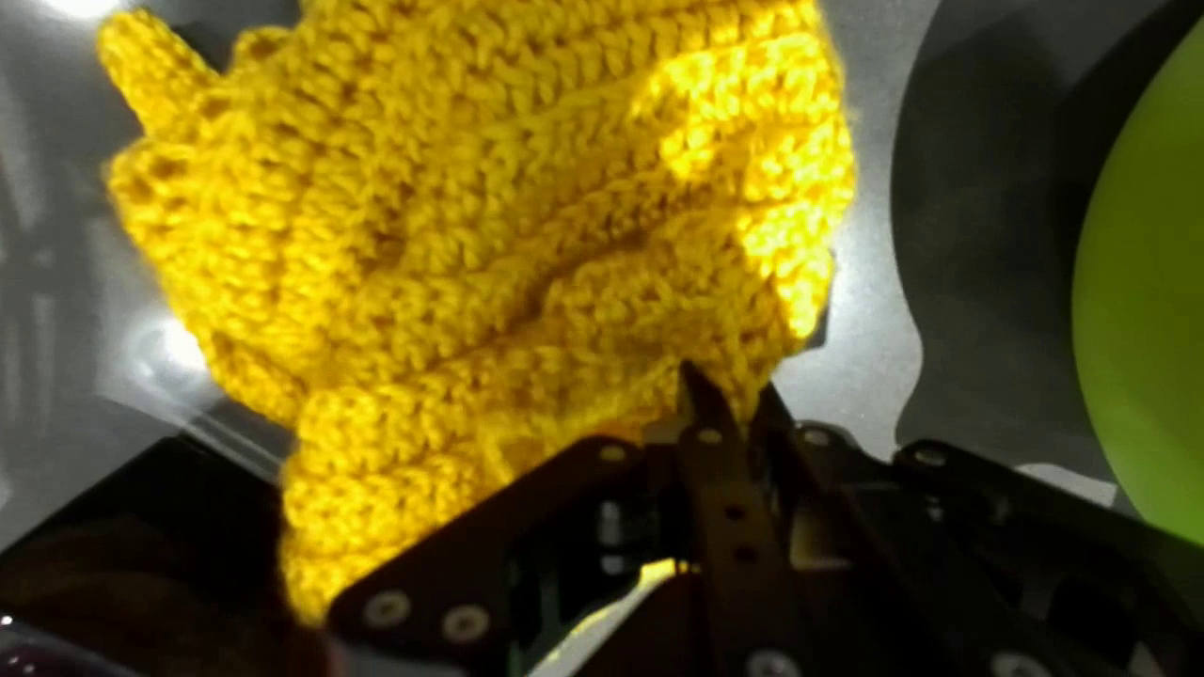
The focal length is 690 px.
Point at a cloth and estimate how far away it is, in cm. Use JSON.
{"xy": [489, 217], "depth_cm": 15.2}
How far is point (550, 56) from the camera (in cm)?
14.6
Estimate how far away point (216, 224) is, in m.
0.15
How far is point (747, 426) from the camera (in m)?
0.14
